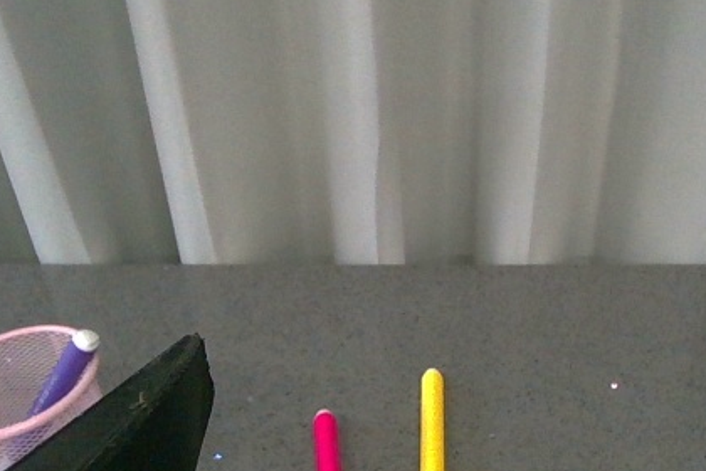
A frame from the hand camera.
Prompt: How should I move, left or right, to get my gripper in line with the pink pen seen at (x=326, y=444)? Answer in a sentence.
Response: In this image, the pink pen seen at (x=326, y=444) sits on the gripper's left.

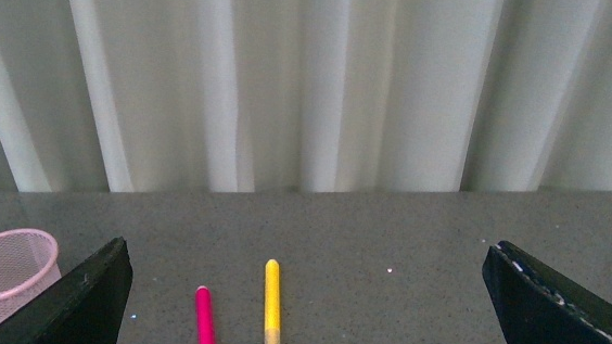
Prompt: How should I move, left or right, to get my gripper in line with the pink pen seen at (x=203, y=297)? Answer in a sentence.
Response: In this image, the pink pen seen at (x=203, y=297) sits on the gripper's left.

